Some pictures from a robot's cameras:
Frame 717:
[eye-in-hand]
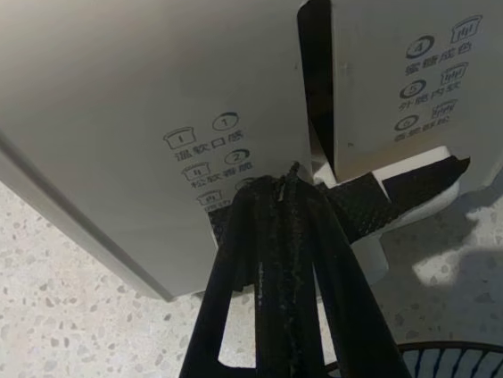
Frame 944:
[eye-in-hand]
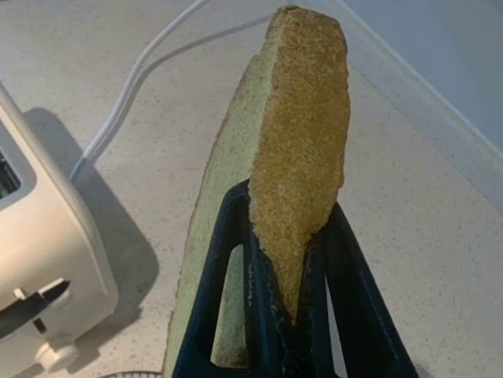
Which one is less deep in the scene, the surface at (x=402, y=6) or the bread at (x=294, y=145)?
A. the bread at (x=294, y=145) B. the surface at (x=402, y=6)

A

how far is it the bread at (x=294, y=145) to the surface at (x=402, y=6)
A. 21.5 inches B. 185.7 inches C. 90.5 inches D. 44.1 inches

A

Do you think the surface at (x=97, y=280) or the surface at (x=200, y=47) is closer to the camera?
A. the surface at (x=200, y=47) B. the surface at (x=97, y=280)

B

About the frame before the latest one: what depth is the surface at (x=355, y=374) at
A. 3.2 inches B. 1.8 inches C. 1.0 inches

A

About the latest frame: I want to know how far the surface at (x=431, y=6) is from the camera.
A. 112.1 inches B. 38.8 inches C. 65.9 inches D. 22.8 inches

D

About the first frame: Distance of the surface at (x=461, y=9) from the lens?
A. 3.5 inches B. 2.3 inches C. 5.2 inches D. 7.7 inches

A

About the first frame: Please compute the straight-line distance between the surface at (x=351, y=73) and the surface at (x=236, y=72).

0.8 inches.

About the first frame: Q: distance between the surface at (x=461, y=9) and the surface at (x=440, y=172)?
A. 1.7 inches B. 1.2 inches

A

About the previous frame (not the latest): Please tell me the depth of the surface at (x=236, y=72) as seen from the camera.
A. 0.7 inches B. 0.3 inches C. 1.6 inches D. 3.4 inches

D

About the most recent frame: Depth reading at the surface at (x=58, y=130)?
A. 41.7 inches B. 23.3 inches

B

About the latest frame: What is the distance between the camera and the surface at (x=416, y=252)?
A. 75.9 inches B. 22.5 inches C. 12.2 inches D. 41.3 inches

B

